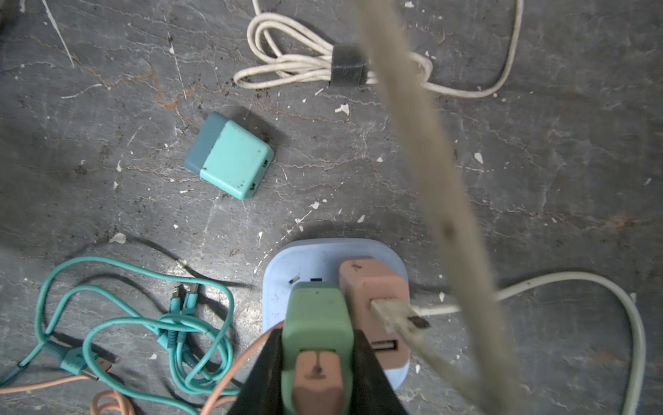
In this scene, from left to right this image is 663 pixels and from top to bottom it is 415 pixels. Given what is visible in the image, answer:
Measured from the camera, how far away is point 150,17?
0.18 m

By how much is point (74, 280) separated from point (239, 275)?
0.421 ft

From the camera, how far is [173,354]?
0.16 m

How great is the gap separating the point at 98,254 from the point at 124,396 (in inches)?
4.12

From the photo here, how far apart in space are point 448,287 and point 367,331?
11.2 cm

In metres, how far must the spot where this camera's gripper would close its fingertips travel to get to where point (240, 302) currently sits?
0.11

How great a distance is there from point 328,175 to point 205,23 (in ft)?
0.47

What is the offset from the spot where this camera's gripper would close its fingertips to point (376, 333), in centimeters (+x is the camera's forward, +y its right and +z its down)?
(1.1, 2.5, 0.3)

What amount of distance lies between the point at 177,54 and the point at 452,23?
0.699 feet

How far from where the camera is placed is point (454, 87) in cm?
18.0

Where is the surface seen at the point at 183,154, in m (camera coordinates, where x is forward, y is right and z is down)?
(0.179, -0.105, -0.038)

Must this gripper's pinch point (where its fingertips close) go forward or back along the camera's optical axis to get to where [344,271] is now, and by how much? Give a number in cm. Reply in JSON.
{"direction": "forward", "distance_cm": 3.1}

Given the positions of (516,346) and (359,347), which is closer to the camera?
(359,347)

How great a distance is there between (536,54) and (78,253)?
1.261 feet

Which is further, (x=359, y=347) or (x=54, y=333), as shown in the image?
(x=54, y=333)

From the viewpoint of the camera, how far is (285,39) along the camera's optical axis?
178 millimetres

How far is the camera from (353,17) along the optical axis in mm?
179

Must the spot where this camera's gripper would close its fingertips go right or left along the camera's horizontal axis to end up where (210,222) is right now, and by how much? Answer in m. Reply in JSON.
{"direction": "left", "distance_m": 0.085}

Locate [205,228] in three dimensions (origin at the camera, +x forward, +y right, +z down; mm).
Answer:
(180, -89, 15)

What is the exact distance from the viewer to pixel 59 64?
177mm

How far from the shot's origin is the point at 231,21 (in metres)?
0.18

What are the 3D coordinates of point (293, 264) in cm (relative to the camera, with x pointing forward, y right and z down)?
(15.2, -1.7, 3.4)

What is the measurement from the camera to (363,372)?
0.07m

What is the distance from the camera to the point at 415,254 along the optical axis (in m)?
0.18

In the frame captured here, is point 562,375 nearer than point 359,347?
No
